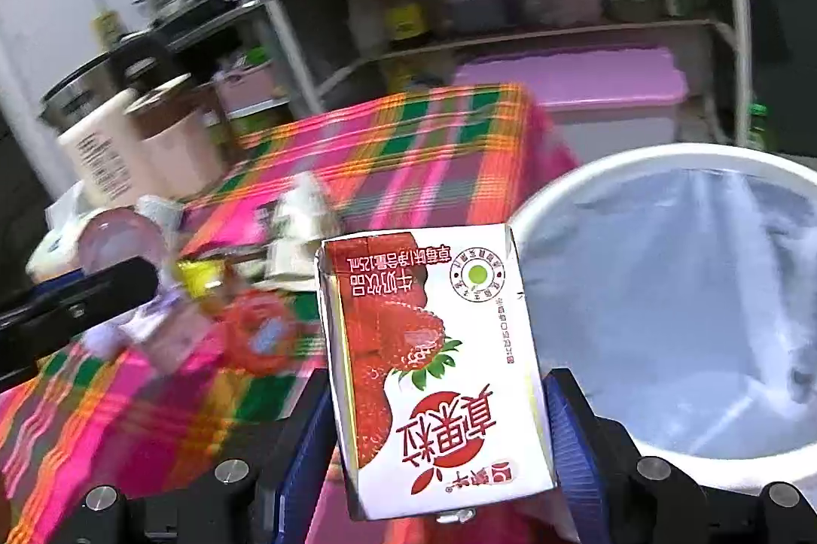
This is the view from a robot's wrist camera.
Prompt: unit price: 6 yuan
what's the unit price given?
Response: 6 yuan

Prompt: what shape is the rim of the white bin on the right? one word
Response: Round

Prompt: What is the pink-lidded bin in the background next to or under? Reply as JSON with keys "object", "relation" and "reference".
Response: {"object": "pink-lidded bin", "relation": "under", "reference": "metal rack shelf"}

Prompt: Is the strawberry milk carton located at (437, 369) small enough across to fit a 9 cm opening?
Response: yes

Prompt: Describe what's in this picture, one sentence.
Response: A gripper holds an upside-down strawberry drink carton between a cluttered table with a bright plaid cloth and a white-rimmed bin with a liner.

